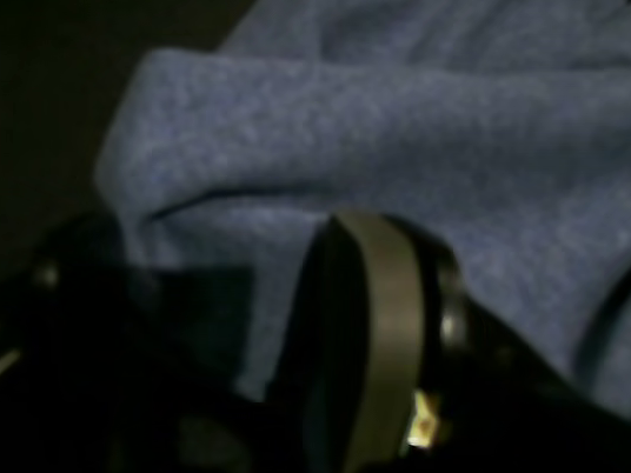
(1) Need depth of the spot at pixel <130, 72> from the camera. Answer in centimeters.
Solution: 23.2 cm
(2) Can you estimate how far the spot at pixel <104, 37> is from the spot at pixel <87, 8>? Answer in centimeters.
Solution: 1.6 cm
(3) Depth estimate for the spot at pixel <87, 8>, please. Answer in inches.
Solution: 9.7 in
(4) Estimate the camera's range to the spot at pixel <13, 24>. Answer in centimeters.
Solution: 24.9 cm
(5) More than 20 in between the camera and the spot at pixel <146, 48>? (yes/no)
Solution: no
